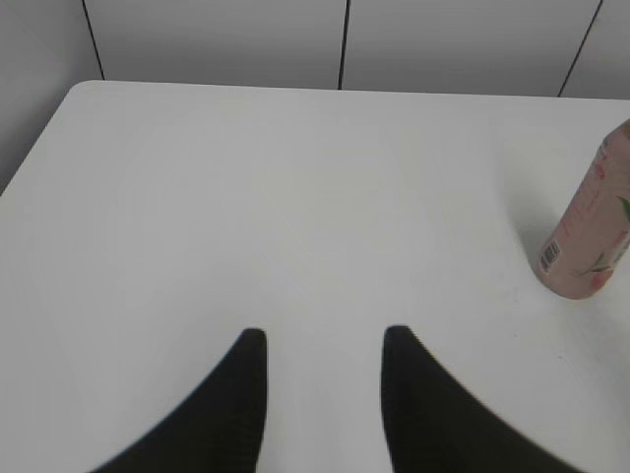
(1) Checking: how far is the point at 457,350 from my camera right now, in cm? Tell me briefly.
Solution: From where the picture was taken, the point at 457,350 is about 41.6 centimeters away.
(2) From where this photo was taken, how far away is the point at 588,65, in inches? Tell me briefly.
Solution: From where the picture was taken, the point at 588,65 is about 30.4 inches away.
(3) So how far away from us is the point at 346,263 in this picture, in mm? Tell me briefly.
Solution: The distance from the camera to the point at 346,263 is 481 millimeters.
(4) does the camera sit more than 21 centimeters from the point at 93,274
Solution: yep
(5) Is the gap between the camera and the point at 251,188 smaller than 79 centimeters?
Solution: yep
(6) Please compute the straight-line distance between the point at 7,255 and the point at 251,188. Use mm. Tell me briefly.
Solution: The Euclidean distance from the point at 7,255 to the point at 251,188 measures 248 millimeters.
